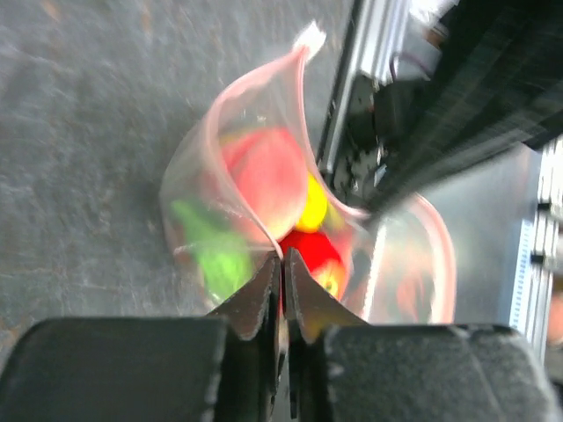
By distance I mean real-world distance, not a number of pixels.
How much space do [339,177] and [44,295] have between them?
0.402 metres

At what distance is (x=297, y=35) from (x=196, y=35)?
0.153 meters

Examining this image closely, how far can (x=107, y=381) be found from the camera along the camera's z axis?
3.0 cm

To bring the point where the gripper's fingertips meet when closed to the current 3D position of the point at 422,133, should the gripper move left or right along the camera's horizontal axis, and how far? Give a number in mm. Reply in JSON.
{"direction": "right", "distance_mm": 51}

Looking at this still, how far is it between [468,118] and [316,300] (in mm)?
80

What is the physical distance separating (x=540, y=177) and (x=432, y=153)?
783mm

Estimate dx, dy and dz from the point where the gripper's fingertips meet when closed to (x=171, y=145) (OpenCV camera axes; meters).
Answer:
(-0.144, -0.103, 0.284)

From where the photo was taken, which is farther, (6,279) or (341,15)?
(341,15)

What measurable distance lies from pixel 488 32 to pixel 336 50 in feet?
1.587

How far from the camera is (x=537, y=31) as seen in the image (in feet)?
0.313

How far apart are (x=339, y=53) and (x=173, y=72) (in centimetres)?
26.2

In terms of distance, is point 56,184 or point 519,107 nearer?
point 519,107

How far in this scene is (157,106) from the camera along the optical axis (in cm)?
42.9

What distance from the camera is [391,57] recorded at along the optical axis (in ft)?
1.914

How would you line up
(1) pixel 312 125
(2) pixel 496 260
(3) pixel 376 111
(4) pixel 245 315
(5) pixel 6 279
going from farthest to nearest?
(2) pixel 496 260 > (1) pixel 312 125 > (3) pixel 376 111 > (5) pixel 6 279 > (4) pixel 245 315

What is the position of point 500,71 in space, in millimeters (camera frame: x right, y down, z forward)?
(66, -43, 105)

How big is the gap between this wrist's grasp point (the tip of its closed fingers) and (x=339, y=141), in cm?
40.5

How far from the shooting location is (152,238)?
0.418 metres

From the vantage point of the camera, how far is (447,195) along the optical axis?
2.031ft

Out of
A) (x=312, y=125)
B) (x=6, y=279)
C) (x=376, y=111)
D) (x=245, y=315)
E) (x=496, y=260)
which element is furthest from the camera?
(x=496, y=260)

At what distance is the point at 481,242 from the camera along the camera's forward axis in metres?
0.649

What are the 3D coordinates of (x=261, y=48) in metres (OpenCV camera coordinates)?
(-0.036, -0.234, 0.490)

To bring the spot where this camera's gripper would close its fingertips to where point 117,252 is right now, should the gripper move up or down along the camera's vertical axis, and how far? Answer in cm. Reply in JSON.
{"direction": "down", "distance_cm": 2.9}

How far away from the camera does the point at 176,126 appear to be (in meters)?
0.437

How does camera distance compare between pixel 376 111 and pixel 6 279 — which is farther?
pixel 376 111

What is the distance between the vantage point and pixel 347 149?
1.728 ft

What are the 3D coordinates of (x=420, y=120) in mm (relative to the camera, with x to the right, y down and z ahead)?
(49, -33, 125)
